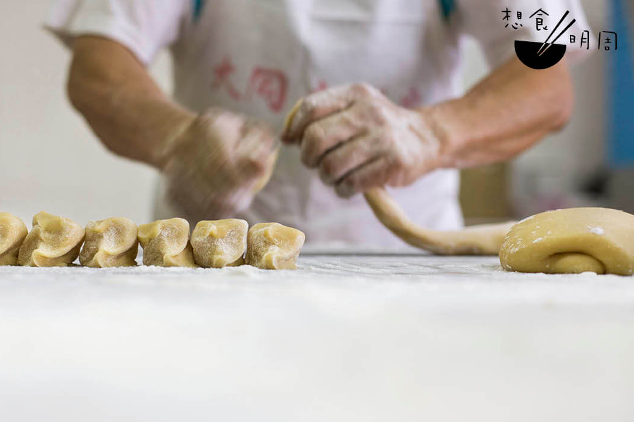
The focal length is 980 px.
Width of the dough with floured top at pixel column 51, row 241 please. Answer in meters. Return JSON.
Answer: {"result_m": 0.043}
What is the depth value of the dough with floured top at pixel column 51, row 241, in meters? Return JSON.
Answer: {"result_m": 0.714}
